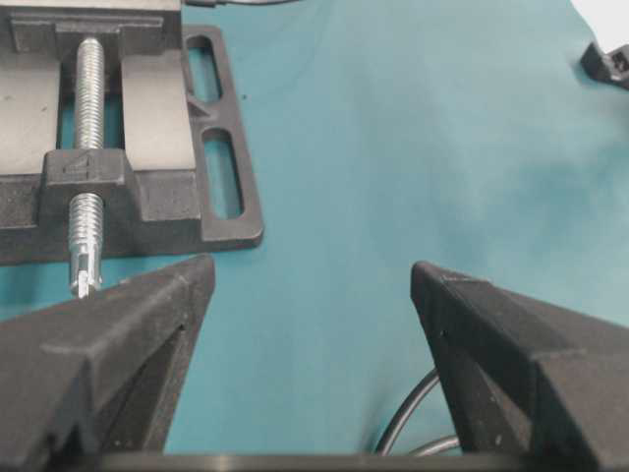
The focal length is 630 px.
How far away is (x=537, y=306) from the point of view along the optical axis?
0.393 feet

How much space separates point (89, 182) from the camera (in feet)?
0.875

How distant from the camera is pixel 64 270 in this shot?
0.301 metres

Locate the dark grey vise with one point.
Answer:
(128,148)

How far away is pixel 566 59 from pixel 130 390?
18.76 inches

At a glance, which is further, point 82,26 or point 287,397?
point 82,26

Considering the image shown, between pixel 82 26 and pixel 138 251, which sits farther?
pixel 82 26

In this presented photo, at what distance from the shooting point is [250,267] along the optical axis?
1.053 feet

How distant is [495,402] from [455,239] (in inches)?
9.21

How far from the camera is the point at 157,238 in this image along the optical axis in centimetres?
30.4

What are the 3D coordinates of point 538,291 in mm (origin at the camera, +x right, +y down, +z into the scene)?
(129, 33, 342)

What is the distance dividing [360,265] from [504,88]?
8.34 inches

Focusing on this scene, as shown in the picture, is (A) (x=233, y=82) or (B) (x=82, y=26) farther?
(A) (x=233, y=82)

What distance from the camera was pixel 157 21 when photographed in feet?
1.161

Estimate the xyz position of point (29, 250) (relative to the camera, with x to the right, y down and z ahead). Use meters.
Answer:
(-0.127, 0.008, 0.291)

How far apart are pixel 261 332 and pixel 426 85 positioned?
23.8 cm

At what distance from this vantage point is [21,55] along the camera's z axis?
1.137ft

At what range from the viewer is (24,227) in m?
0.278
